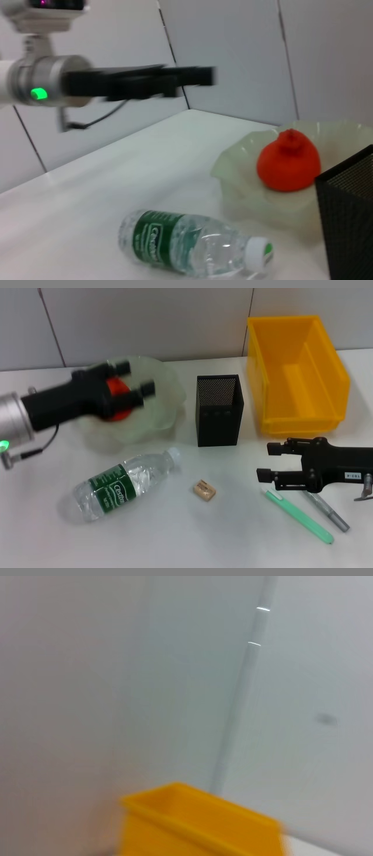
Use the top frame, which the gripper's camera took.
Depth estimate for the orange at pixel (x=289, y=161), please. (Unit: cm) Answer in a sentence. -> The orange at pixel (x=289, y=161) sits 46.5 centimetres from the camera.
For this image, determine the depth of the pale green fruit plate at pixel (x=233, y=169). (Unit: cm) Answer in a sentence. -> As far as I can tell, the pale green fruit plate at pixel (x=233, y=169) is 52.1 centimetres from the camera.
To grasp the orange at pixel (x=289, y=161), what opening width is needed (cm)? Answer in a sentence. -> The true width of the orange at pixel (x=289, y=161) is 8.6 centimetres.
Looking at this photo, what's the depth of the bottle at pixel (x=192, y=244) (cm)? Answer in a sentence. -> From the viewpoint of this photo, the bottle at pixel (x=192, y=244) is 36.0 centimetres away.
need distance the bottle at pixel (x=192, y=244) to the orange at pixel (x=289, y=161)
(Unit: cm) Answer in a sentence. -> Between the bottle at pixel (x=192, y=244) and the orange at pixel (x=289, y=161), the distance is 18.4 centimetres.
